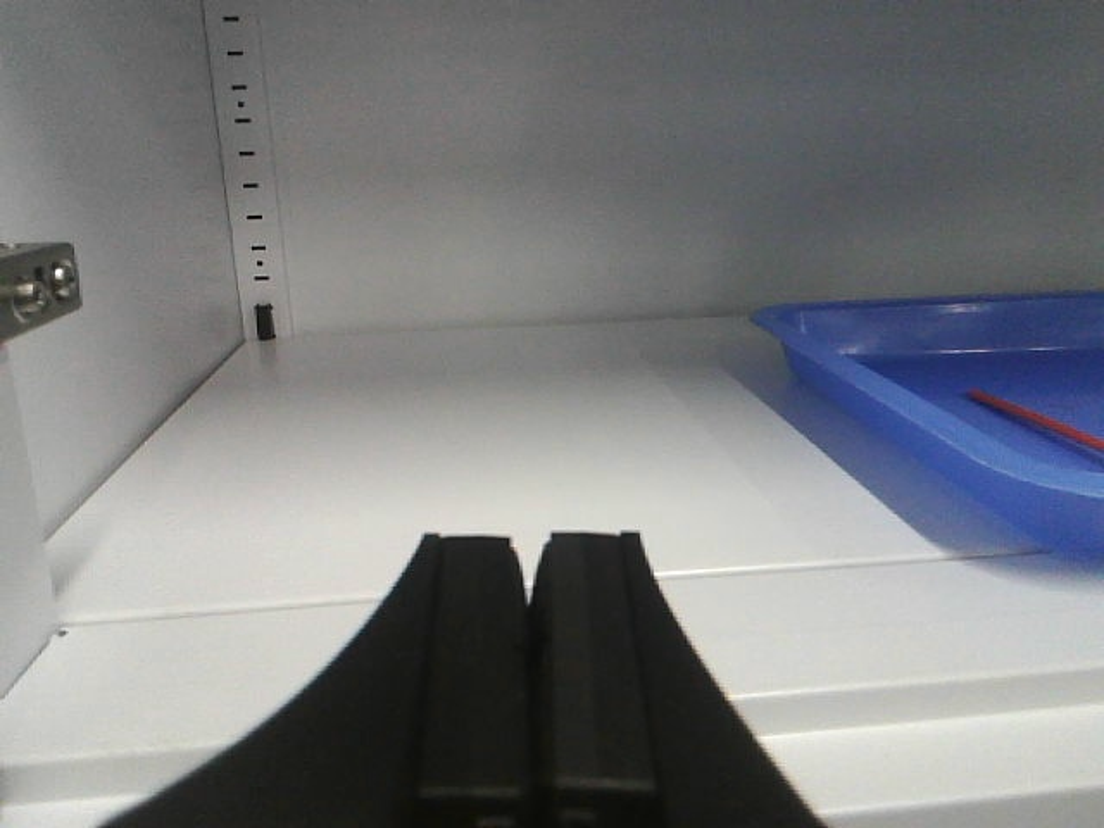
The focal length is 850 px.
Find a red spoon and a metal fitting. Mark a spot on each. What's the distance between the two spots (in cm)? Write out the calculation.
Red spoon: at (1035, 420), depth ≈ 35.0 cm
Metal fitting: at (38, 290), depth ≈ 18.6 cm
Gap in the image plane ≈ 31.4 cm
Depth gap = 35.0 − 18.6 = 16.4 cm
Straight-line distance = √(gap in the image plane² + depth gap²) = √(31.4² + 16.4²) = 35.4 cm
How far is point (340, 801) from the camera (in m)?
0.067
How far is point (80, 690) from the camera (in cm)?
20.0
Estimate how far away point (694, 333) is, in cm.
54.6
